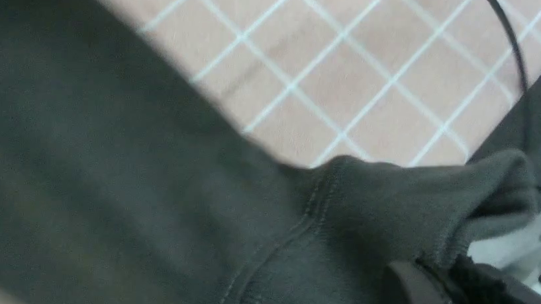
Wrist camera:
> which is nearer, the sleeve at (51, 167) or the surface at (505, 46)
Looks like the sleeve at (51, 167).
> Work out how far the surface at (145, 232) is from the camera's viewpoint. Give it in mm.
Depth: 265 mm.
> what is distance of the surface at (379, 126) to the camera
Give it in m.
The depth is 0.347 m.
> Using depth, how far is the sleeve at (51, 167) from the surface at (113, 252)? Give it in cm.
I get 5.0 cm.
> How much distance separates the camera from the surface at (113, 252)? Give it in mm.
264 mm from the camera.
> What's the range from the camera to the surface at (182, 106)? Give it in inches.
Estimated at 12.3 in.
